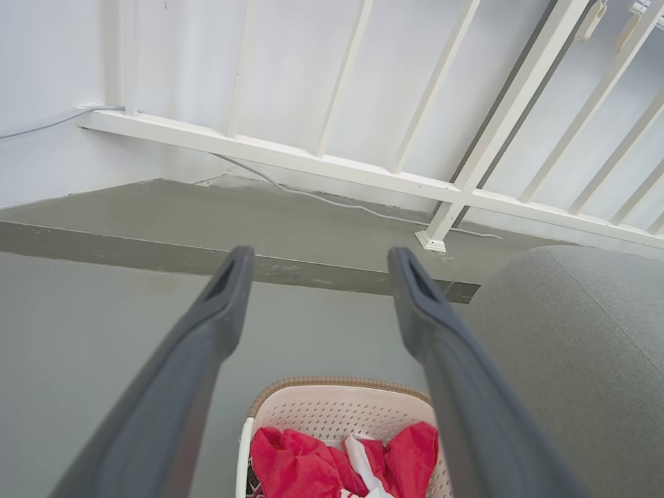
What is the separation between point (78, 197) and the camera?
678 mm

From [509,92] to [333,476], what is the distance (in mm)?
836

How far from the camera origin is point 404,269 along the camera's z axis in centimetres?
9.6

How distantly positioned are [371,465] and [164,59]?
83.6 cm

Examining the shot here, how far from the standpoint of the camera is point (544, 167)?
0.909 meters

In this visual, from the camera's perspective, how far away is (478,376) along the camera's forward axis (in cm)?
6.7

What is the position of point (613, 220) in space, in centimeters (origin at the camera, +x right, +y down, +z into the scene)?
(88.2, -8.8, 108.4)

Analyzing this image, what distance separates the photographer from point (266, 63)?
0.835 meters

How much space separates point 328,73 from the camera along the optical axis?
2.883ft

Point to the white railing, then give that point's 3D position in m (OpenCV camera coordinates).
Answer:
(351, 167), at (0.045, -0.188, 0.772)

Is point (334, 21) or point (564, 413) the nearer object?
point (564, 413)

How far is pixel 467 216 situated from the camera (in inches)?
46.76

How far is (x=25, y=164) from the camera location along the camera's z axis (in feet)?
1.861

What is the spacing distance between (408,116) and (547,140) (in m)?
0.438

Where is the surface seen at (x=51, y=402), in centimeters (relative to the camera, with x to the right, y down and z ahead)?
(-39.9, 22.0, 44.8)

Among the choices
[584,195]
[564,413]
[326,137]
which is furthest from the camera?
[584,195]

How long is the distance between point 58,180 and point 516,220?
52.83 inches

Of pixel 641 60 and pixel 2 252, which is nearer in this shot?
pixel 2 252
